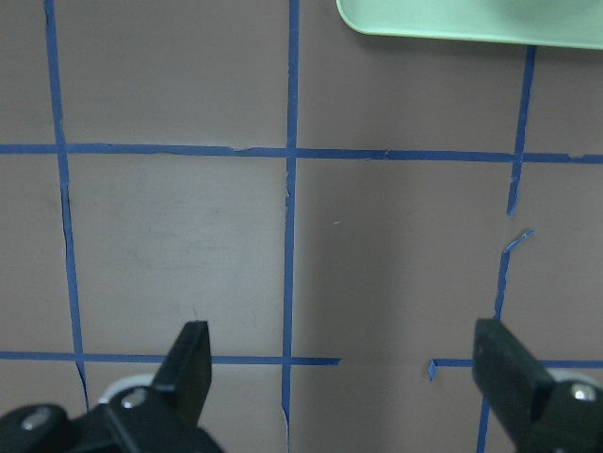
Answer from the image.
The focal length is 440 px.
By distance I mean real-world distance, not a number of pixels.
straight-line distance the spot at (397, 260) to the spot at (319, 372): 16 cm.
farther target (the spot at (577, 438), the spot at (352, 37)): The spot at (352, 37).
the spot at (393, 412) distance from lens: 52 cm.
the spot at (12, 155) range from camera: 45 cm.
